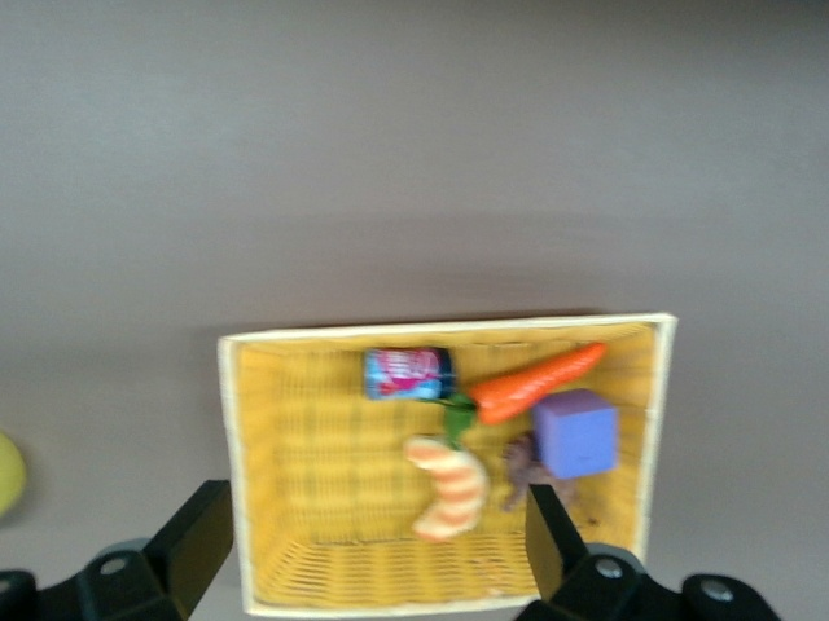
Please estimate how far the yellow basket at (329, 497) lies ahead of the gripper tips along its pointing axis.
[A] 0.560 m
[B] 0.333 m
[B]
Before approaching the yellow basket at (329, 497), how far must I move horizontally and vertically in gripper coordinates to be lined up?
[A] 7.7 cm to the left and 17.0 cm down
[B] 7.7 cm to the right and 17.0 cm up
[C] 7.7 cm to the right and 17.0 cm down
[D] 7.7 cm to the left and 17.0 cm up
[A]
